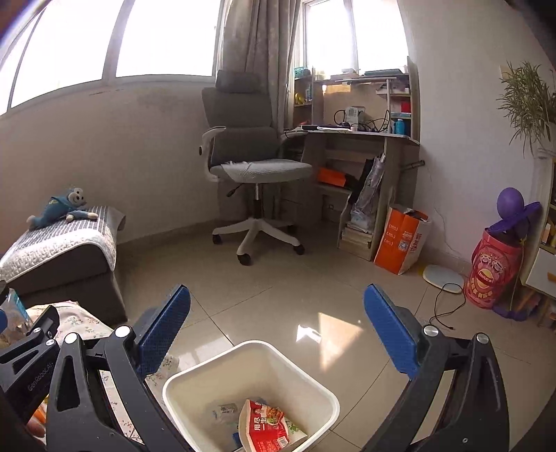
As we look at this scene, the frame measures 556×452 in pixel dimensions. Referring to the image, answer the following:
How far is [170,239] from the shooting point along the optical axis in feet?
4.274

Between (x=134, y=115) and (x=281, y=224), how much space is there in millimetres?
1172

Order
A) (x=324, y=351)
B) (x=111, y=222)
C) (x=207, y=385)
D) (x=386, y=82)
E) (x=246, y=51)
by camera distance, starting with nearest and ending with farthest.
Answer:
(x=207, y=385)
(x=324, y=351)
(x=111, y=222)
(x=386, y=82)
(x=246, y=51)

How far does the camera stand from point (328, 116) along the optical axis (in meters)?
1.536

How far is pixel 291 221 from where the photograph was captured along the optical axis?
1.553m

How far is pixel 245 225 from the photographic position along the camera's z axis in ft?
4.285

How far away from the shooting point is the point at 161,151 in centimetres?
110.2

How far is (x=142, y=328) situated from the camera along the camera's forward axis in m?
0.068

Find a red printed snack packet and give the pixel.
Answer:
(266, 428)

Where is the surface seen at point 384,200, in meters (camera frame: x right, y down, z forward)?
(0.561, -0.141, 1.038)

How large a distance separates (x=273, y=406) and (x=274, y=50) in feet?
6.033

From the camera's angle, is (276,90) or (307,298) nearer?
(307,298)

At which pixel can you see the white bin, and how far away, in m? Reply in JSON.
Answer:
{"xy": [181, 386], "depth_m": 0.260}

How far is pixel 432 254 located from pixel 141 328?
1423 mm

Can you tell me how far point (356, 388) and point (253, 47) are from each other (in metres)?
1.888

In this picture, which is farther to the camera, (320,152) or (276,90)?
(320,152)

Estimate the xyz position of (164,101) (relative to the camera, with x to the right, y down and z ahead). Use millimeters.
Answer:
(-687, -758, 1000)

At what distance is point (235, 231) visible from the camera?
4.345 ft

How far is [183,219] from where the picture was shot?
52.57 inches
